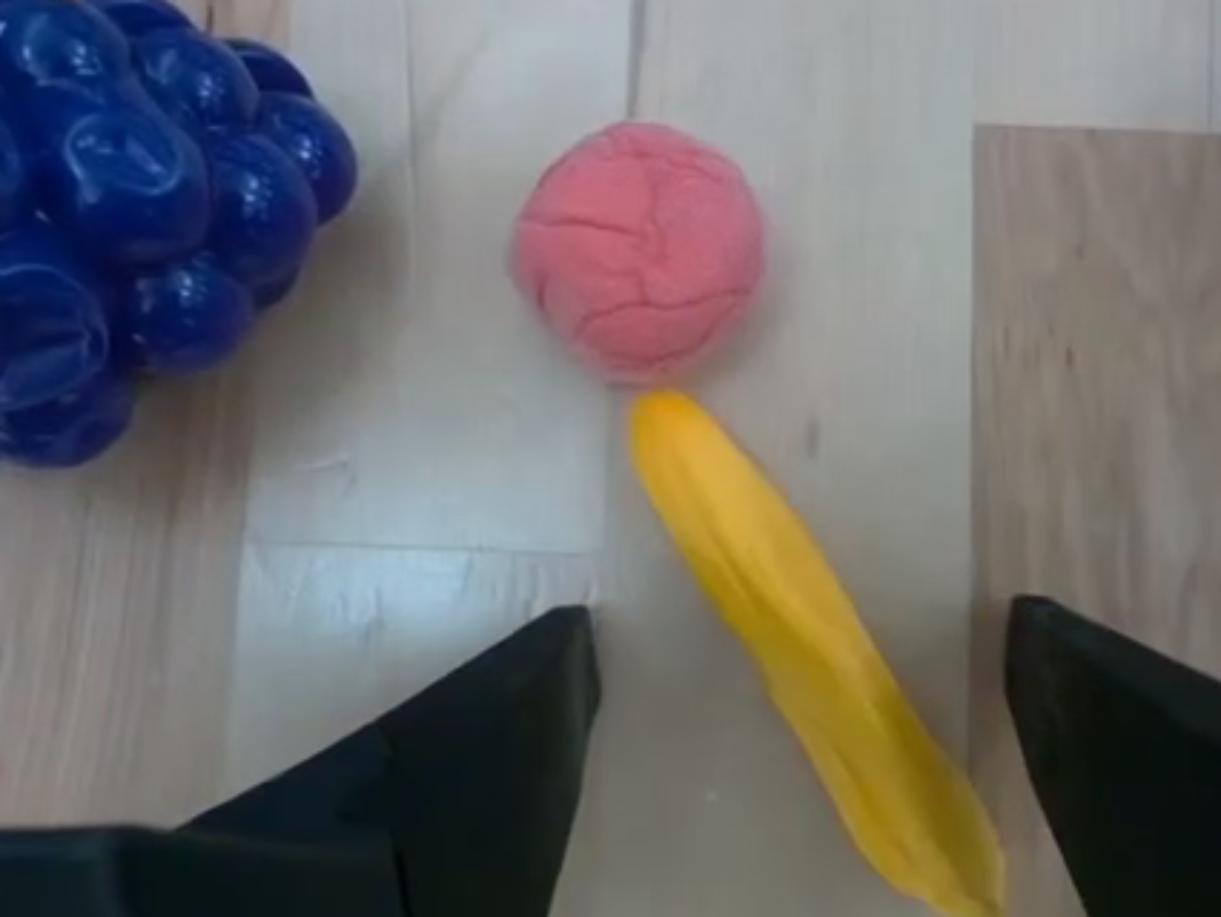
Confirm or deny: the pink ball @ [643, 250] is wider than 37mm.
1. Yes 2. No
2
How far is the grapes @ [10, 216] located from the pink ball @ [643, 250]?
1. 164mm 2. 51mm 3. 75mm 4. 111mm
2
